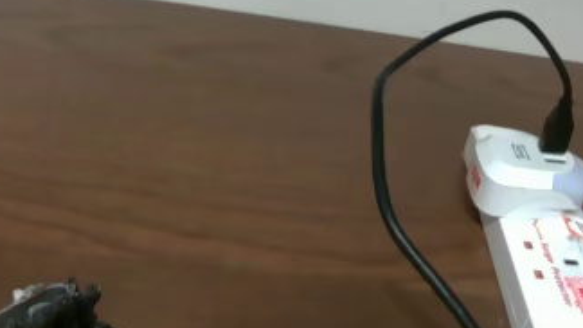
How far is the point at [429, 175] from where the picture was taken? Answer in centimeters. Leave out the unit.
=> 40.6
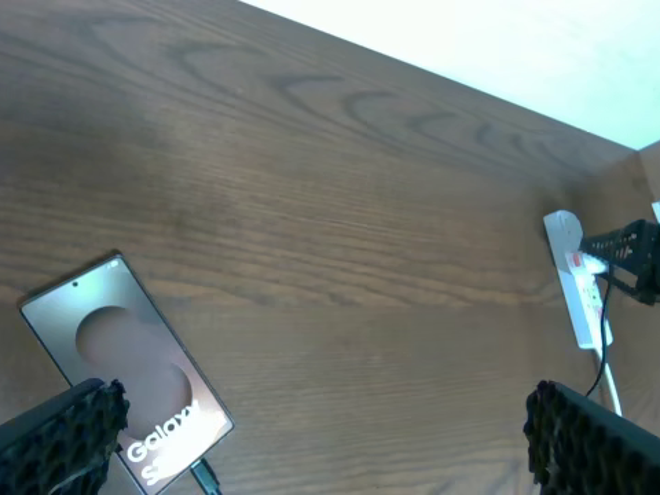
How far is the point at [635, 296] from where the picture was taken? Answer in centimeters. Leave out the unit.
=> 60.5
